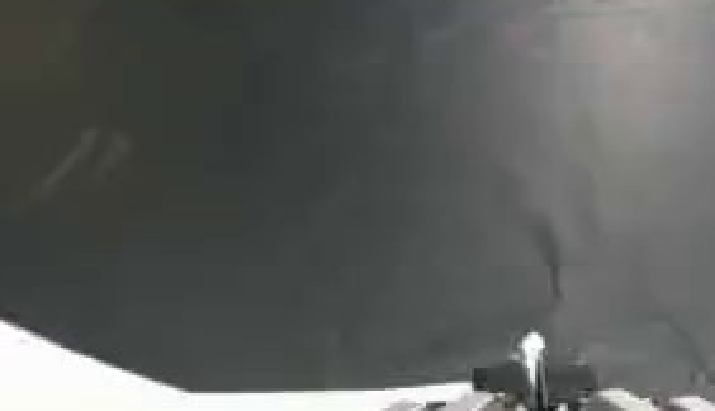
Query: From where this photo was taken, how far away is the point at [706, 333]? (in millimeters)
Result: Somewhere near 223 mm.
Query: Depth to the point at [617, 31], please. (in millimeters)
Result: Depth: 374 mm.
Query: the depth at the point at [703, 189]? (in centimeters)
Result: 27.4 cm.
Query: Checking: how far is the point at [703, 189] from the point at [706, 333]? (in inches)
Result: It comes to 2.7 in.
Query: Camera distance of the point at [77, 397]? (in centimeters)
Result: Around 24.4 cm.
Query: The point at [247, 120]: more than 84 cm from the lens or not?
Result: no
